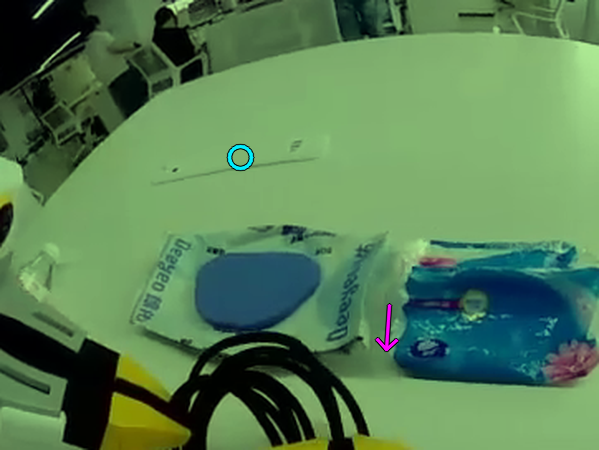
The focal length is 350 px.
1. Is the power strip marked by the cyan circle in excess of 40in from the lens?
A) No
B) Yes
A
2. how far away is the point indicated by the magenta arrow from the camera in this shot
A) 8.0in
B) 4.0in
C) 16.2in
A
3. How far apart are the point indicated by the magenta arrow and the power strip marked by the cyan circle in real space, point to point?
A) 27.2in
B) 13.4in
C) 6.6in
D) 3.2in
B
